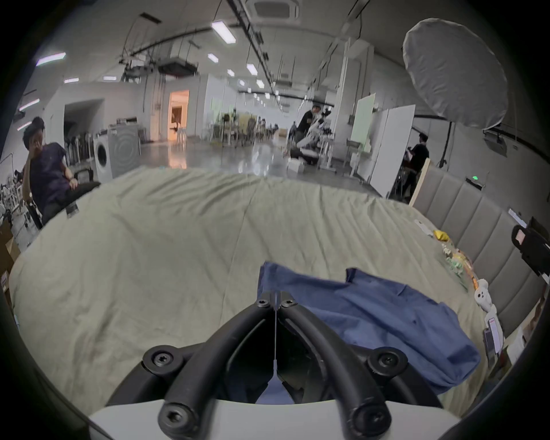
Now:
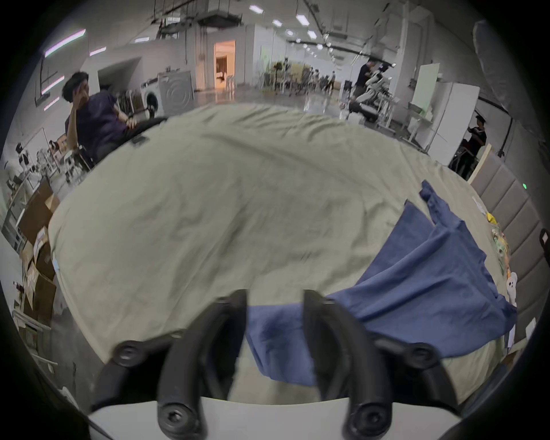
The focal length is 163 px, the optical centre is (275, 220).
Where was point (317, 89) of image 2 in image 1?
[264, 138]
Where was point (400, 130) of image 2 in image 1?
[342, 167]
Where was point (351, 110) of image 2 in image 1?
[292, 156]
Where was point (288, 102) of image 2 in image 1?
[234, 154]
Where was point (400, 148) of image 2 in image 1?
[319, 197]
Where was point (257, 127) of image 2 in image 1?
[159, 202]
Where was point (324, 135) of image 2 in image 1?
[222, 203]
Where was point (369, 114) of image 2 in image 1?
[309, 158]
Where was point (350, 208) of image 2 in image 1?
[203, 302]
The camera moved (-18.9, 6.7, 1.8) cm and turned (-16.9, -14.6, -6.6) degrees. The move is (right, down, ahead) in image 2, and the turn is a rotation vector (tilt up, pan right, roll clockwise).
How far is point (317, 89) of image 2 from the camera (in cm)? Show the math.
Same point in image 1: (264, 138)
Lens distortion: too large to triangulate
Estimated depth ≈ 475.8 cm
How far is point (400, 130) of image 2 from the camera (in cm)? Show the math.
Same point in image 1: (342, 167)
Lens distortion: too large to triangulate
Estimated depth ≈ 305.1 cm
